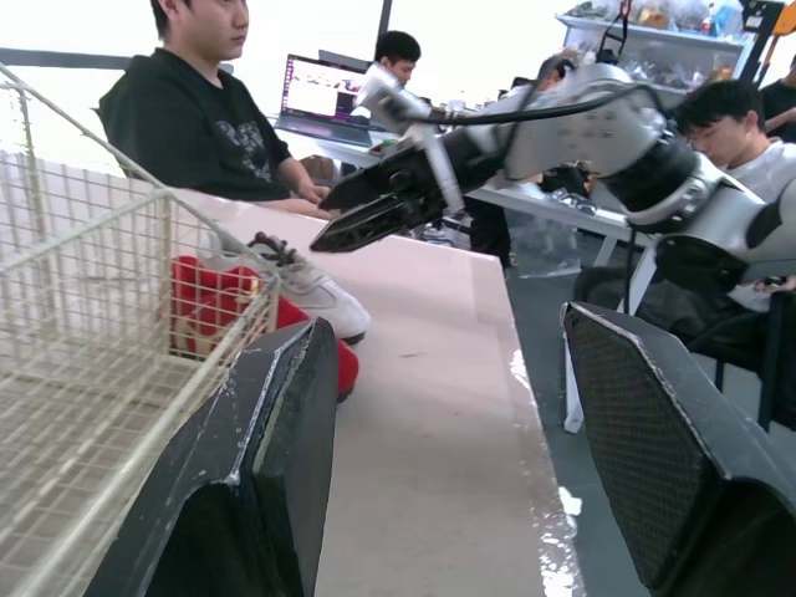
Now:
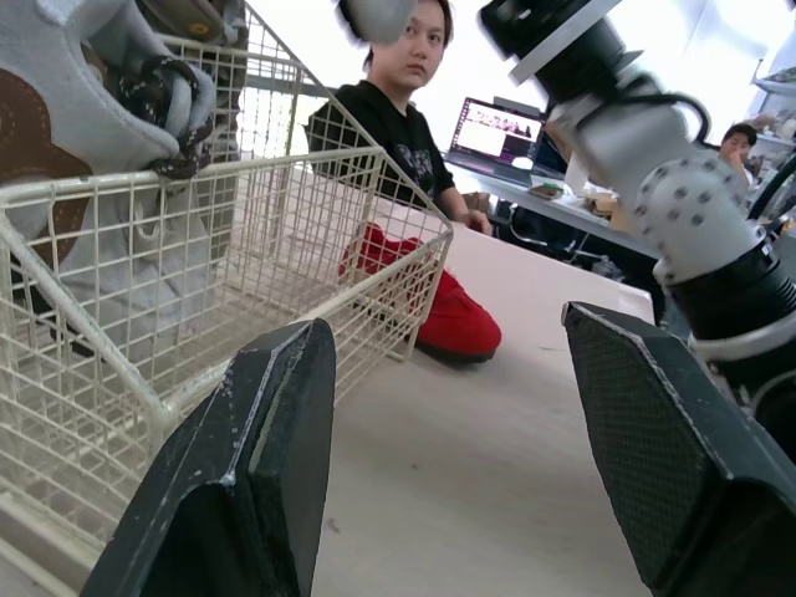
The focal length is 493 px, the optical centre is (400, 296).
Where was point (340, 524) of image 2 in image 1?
out of view
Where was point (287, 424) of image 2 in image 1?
on the gripper
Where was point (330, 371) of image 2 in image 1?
on the gripper
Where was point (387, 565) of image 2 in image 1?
out of view
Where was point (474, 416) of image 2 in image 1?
[343, 474]
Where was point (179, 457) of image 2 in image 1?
on the gripper
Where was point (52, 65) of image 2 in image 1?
out of view
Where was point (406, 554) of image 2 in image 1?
out of view
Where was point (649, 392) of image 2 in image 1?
on the gripper
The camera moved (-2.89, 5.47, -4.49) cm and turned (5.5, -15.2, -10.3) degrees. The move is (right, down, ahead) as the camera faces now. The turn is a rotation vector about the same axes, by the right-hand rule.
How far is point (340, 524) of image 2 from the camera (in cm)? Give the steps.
In image 1: out of view, so can't triangulate
Depth by eye ≈ 23.0 cm
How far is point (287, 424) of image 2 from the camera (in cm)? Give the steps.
In image 1: it moves with the camera, so can't triangulate
Depth by eye ≈ 6.4 cm
